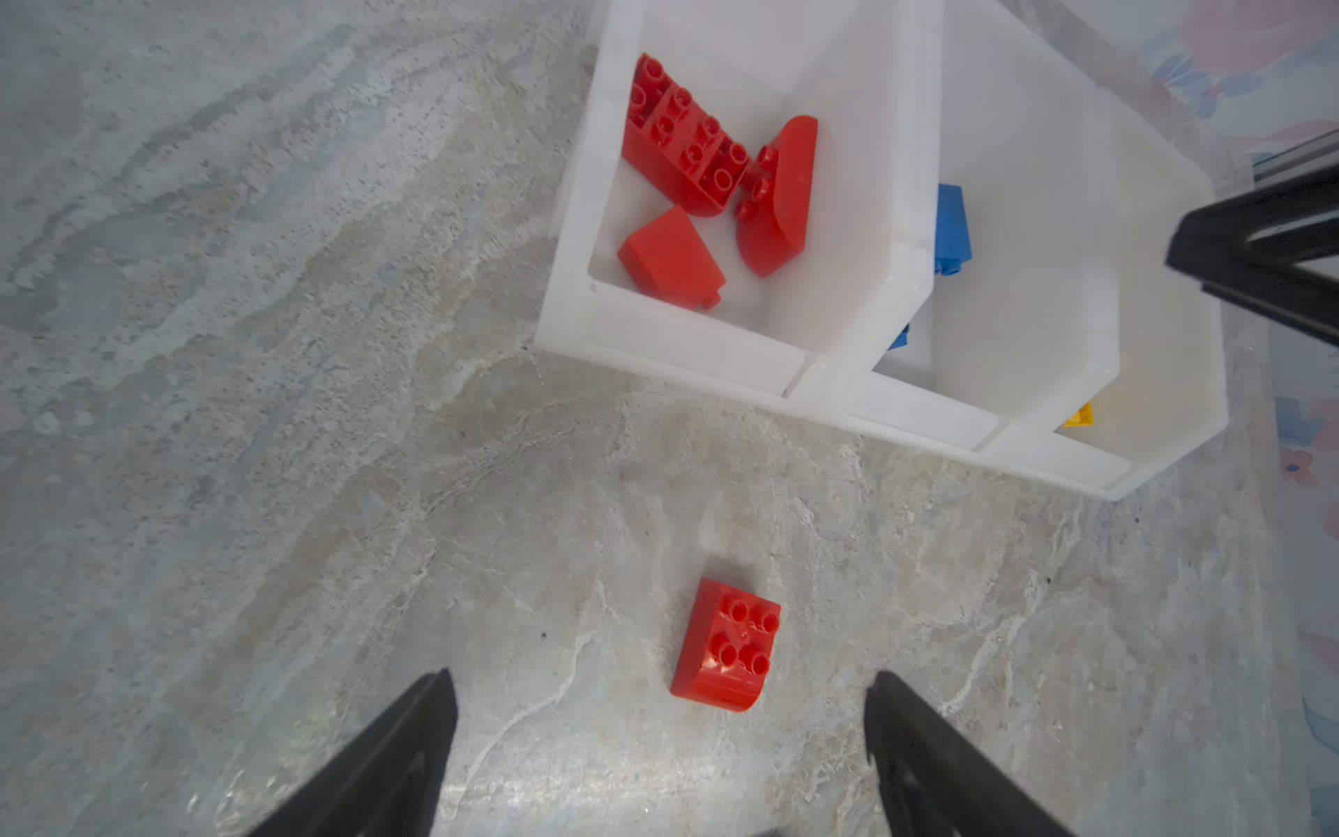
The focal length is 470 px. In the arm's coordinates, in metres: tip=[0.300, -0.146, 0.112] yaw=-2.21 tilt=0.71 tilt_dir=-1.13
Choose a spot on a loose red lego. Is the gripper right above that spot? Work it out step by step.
Loose red lego: at (727, 646)
Where the gripper would land: (558, 603)
Gap right in the image ≈ 0.065 m
Gap up in the image ≈ -0.017 m
Image right, in the arm's axes = (cos(yaw), sin(yaw)) = (cos(-2.21), sin(-2.21)) = (-0.597, -0.803)
Image up, in the arm's axes = (-sin(yaw), cos(yaw)) = (0.803, -0.597)
Move = gap right * image right + gap up * image up = 0.065 * (-0.597, -0.803) + (-0.017) * (0.803, -0.597) = (-0.052, -0.042) m
New position = tip + move = (0.300, -0.146) + (-0.052, -0.042) = (0.248, -0.188) m
Distance to move = sqrt((-0.052)^2 + (-0.042)^2) = 0.067 m
Lined up (within 0.02 m)? 0.067 >= 0.02, so no
